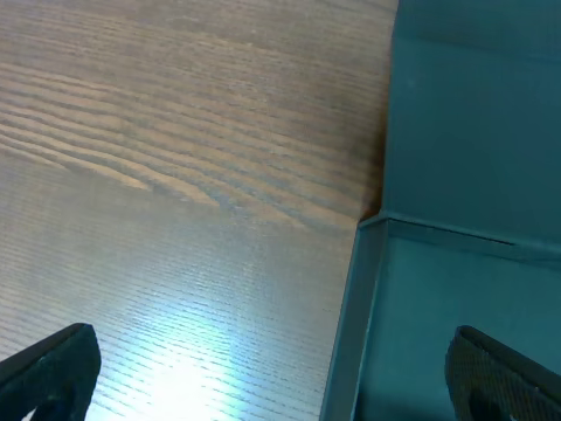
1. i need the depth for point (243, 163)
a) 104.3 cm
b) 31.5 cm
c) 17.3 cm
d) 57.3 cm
b
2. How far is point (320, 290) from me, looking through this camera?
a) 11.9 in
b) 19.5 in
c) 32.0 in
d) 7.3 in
a
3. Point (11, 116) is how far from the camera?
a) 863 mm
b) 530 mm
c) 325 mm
c
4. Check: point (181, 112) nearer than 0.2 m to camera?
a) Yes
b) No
b
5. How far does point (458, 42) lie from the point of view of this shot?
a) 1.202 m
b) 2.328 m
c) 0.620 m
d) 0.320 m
d
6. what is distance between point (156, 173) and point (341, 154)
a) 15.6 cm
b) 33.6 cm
a
